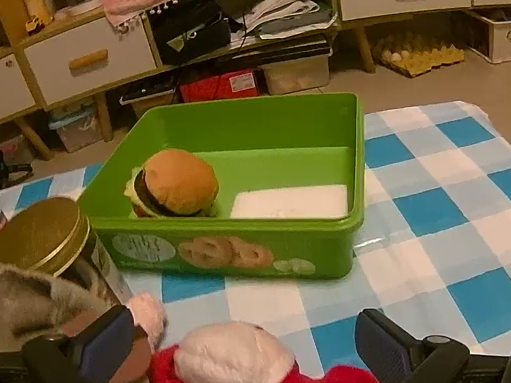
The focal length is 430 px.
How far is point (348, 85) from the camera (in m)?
1.247
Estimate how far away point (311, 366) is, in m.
0.270
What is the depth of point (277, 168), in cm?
45.2
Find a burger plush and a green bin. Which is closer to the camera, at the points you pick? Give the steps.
Burger plush: at (175, 184), depth ≈ 35.4 cm
Green bin: at (270, 140), depth ≈ 47.5 cm
Depths: 35.4 < 47.5
Answer: burger plush
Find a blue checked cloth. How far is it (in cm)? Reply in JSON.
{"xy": [469, 251], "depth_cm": 31.1}
